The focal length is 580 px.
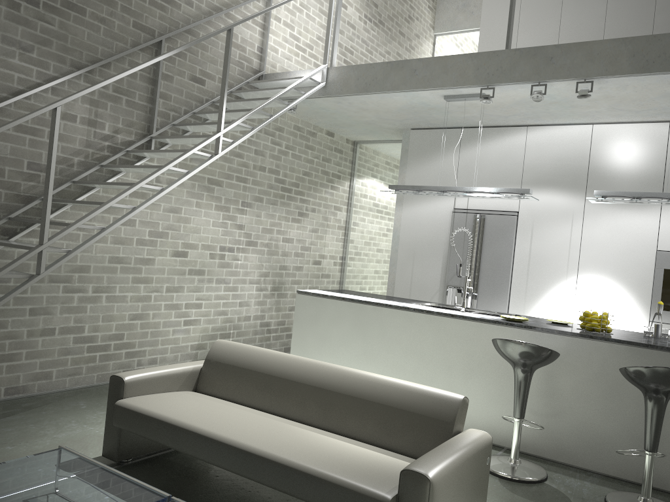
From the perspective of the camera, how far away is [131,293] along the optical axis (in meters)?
5.36

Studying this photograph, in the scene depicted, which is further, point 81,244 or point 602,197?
point 602,197

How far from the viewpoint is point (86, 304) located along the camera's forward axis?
4972 mm

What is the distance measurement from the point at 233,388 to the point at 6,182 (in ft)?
7.73

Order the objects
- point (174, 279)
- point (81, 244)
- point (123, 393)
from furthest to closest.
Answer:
point (174, 279), point (81, 244), point (123, 393)

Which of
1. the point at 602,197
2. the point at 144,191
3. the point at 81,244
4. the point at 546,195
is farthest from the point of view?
the point at 546,195

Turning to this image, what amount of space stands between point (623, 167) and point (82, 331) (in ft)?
17.7

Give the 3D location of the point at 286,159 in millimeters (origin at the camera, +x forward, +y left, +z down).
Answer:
(7111, 589, -1119)

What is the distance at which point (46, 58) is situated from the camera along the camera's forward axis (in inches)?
177

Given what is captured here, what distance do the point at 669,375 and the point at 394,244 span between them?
4.12 metres

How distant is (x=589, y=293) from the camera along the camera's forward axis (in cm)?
598

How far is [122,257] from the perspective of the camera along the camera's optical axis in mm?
5242

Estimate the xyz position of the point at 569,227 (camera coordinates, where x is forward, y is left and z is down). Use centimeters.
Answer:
(612, -248, -25)

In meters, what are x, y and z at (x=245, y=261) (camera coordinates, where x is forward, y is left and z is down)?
(6.64, 1.02, 0.12)

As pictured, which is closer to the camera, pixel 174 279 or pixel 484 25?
pixel 174 279

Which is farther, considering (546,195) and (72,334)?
(546,195)

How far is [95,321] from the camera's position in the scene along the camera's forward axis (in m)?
5.07

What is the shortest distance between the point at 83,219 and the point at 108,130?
1443mm

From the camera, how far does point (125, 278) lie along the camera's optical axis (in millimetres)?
5285

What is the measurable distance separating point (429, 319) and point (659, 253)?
2.55m

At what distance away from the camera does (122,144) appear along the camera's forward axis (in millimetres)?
5132

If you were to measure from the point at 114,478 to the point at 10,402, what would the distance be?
2.27m

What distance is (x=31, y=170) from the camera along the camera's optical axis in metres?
4.48
